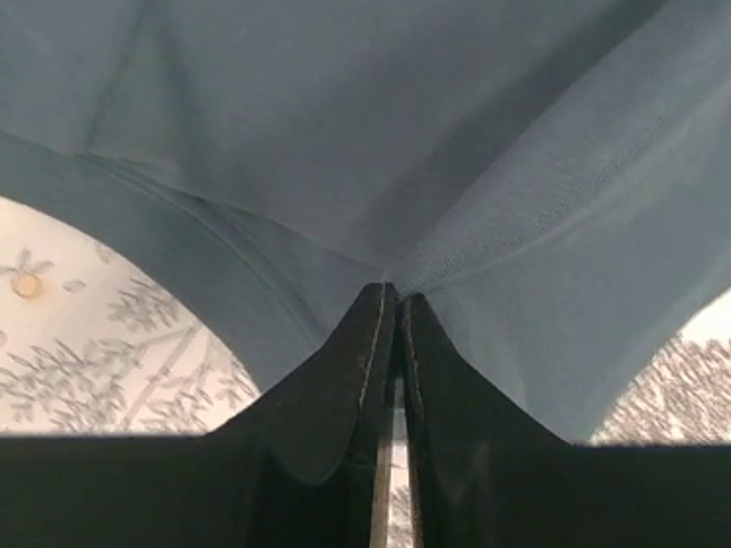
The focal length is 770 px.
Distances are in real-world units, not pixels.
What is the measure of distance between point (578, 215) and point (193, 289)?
119mm

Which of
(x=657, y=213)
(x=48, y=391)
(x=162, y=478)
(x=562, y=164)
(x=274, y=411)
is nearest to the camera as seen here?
(x=162, y=478)

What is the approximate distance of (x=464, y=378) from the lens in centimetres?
9.8

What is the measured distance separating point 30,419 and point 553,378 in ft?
0.556

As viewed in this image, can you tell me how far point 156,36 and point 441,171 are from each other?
8.7 centimetres

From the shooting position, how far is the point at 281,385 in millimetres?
97

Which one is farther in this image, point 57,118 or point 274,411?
point 57,118

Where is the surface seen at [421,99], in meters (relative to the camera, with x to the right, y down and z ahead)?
(0.016, -0.049, 0.211)

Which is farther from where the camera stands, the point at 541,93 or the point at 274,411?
the point at 541,93

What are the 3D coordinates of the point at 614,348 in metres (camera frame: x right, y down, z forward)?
(0.074, 0.022, 0.228)

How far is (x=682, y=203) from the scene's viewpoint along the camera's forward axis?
0.206m

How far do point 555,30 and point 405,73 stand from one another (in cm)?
4.2

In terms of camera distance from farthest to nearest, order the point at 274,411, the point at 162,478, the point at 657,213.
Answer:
the point at 657,213 → the point at 274,411 → the point at 162,478

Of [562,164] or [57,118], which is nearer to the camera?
[562,164]

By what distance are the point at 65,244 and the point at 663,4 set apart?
0.603 feet

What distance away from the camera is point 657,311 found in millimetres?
225

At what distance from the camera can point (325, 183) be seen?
0.223 meters

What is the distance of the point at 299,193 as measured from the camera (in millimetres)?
224

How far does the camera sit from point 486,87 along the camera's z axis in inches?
8.21

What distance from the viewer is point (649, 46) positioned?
176 millimetres

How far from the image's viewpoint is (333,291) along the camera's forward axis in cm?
23.8

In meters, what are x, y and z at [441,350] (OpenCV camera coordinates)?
(0.011, 0.011, 0.109)
